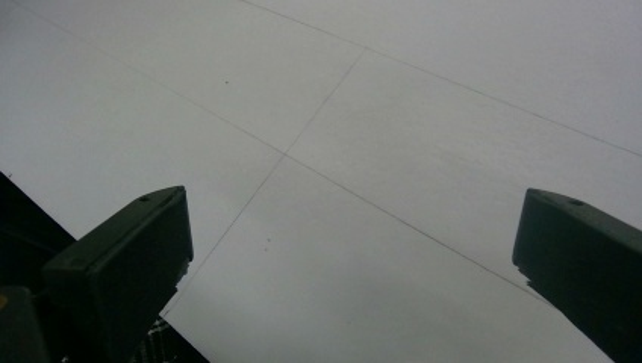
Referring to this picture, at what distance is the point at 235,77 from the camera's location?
226 millimetres

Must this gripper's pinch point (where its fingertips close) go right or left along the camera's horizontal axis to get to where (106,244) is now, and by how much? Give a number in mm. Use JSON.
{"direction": "left", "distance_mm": 49}

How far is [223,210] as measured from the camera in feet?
0.622

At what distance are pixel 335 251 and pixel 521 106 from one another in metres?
0.136

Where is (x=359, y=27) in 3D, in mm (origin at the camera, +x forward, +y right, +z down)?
(229, 27, -107)

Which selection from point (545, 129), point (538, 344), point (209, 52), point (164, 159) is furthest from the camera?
point (209, 52)

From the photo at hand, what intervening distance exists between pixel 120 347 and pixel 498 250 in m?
0.161

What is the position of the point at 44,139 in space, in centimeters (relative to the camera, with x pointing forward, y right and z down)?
(22.8, -19.3, -2.9)

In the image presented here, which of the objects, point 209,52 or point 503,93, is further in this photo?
point 209,52

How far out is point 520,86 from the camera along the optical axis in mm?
194

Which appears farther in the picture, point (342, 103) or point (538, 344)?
point (342, 103)

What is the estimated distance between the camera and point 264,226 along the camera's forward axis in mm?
183

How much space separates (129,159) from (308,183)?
4.72 inches

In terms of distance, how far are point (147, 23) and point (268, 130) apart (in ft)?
0.499

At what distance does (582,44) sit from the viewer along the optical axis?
0.199 meters

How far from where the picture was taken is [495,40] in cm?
20.9

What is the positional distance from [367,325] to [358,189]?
0.070m

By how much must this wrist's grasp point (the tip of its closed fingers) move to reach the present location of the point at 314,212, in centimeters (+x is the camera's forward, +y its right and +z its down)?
(7.0, -1.2, 1.1)

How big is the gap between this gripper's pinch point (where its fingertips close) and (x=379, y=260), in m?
0.068

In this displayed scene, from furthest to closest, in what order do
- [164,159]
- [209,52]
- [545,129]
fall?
[209,52]
[164,159]
[545,129]

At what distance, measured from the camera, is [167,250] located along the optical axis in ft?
0.256

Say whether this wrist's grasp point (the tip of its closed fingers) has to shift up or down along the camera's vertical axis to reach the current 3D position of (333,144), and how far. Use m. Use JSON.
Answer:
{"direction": "up", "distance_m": 0.028}

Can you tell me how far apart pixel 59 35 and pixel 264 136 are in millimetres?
212

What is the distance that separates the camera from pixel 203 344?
0.164 metres

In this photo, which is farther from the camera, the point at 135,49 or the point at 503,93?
the point at 135,49

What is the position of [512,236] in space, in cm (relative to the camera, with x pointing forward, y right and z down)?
(16.3, 9.6, 2.8)

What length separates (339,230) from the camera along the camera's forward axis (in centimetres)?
17.6
